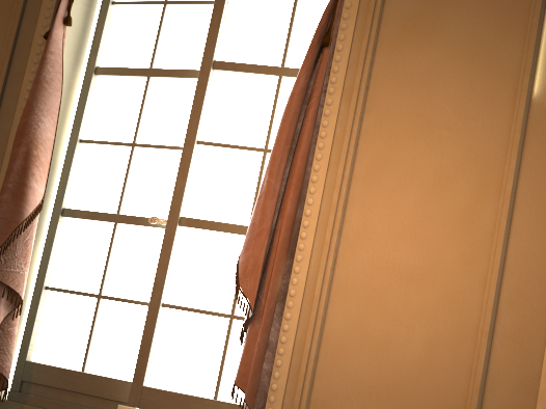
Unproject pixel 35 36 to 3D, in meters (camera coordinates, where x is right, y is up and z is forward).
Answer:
(-0.95, 0.67, 3.87)

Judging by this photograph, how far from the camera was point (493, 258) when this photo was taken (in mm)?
2466

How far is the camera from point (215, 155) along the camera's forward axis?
354 centimetres

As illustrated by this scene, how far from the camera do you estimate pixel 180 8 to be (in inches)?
154

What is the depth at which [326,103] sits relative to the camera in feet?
10.3

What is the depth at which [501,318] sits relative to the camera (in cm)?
241

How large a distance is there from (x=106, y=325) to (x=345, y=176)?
127cm

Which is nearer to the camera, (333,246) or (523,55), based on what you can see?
(523,55)

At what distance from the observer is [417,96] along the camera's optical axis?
288cm

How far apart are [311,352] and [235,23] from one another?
1411mm

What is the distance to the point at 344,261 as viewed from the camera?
9.59 ft

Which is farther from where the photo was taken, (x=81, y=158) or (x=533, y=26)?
(x=81, y=158)

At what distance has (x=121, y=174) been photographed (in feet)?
12.6

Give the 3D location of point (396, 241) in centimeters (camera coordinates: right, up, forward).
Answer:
(38, -11, 279)

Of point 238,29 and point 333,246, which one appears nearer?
point 333,246

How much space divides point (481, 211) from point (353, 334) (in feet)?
1.87

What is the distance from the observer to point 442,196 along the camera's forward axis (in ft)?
8.86

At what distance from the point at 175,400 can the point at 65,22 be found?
1586 millimetres

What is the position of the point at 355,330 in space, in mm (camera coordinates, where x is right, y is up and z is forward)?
(254, -389, 2814)

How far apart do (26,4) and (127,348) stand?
146 centimetres

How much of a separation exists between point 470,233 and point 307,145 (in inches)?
29.7

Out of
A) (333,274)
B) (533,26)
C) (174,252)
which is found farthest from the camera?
(174,252)

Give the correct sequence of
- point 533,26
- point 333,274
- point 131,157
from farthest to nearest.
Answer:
point 131,157 → point 333,274 → point 533,26
